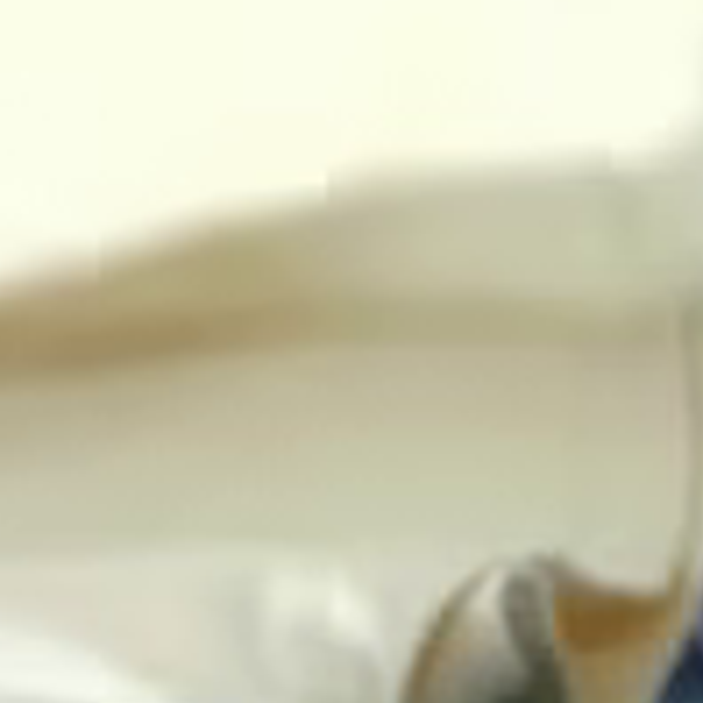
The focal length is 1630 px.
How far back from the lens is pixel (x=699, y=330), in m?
Depth: 0.202m.

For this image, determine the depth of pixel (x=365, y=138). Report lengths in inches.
Pixel (x=365, y=138) sits about 7.6in away.

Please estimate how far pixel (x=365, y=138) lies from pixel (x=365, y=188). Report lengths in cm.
Just about 0.6cm.

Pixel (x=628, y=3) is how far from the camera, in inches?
Maybe 7.3in.

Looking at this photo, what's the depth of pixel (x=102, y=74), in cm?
It's about 19.8cm away.

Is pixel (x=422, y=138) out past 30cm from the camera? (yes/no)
No.

